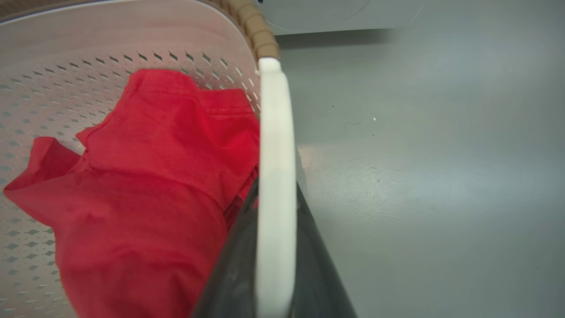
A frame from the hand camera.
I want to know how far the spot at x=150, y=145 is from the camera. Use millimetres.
About 164 mm

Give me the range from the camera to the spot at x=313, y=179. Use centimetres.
About 22.2 cm

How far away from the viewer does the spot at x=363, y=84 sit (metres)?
About 0.223 m

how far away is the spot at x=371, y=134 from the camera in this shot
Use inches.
About 8.5 in

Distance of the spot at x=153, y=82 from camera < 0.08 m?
No

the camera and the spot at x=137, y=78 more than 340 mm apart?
No

